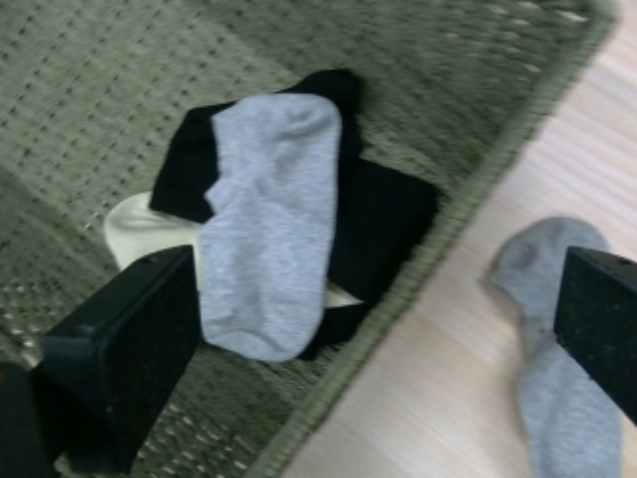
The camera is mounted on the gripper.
Could you check if the light grey sock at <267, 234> is to the left or right of the basket at <62, 84> in this image?
Right.

Is the 2 inches opening of the gripper too small for the light grey sock? Answer yes or no.
Yes.

Which direction in the image, down or up, should the light grey sock be moved toward the basket at <62, 84>?
Up.

